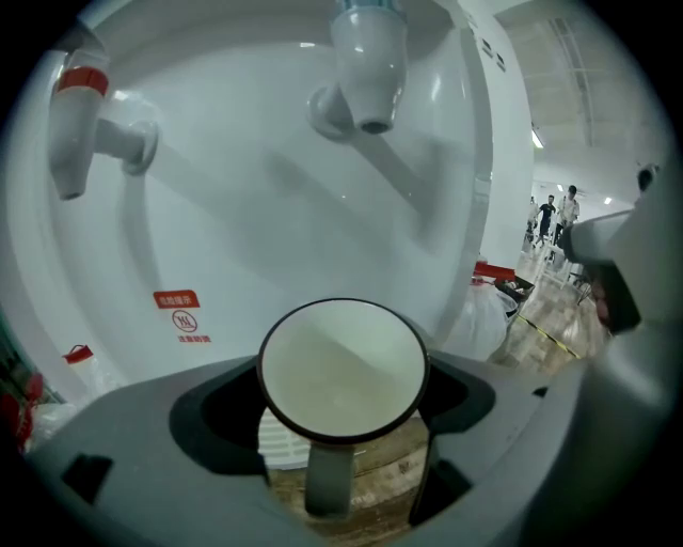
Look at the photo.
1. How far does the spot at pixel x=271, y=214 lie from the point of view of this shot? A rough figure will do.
About 7 centimetres
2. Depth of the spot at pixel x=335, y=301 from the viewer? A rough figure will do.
About 10 centimetres
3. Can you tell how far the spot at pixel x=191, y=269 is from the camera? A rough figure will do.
About 7 centimetres
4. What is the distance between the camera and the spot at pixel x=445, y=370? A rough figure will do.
About 7 centimetres
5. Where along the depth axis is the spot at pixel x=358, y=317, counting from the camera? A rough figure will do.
About 10 centimetres
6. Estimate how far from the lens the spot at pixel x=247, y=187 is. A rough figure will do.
About 7 centimetres
